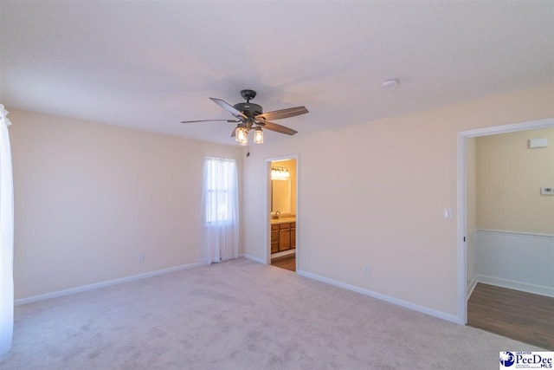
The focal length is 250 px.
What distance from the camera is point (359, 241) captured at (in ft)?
12.2

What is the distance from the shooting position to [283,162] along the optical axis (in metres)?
6.89

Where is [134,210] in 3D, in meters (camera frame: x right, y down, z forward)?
(-2.37, 0.43, 4.15)

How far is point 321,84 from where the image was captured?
236 centimetres

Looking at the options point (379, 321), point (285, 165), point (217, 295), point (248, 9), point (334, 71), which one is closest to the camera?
point (248, 9)

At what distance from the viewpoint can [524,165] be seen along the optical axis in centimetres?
379

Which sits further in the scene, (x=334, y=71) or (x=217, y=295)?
(x=217, y=295)

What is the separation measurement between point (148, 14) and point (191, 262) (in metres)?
4.29

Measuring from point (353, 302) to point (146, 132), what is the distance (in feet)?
13.8

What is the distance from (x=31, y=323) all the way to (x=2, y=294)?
725 millimetres

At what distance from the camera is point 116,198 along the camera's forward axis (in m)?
3.96

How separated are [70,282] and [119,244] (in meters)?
0.75

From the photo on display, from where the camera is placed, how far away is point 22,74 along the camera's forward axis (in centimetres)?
225

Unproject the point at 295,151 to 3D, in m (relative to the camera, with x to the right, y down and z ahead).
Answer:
(0.34, -0.62, 4.60)

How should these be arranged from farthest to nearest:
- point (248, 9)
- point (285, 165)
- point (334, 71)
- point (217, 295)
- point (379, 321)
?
point (285, 165)
point (217, 295)
point (379, 321)
point (334, 71)
point (248, 9)

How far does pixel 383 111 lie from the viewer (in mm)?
3164

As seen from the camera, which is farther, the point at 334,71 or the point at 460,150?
the point at 460,150

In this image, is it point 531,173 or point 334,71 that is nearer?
point 334,71

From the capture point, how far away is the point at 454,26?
154 cm

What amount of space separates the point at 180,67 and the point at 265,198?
341 cm

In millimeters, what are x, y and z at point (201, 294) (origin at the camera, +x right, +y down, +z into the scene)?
(-1079, 1554, 3555)

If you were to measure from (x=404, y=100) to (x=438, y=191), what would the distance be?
46.2 inches

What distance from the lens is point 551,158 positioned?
3.60 metres
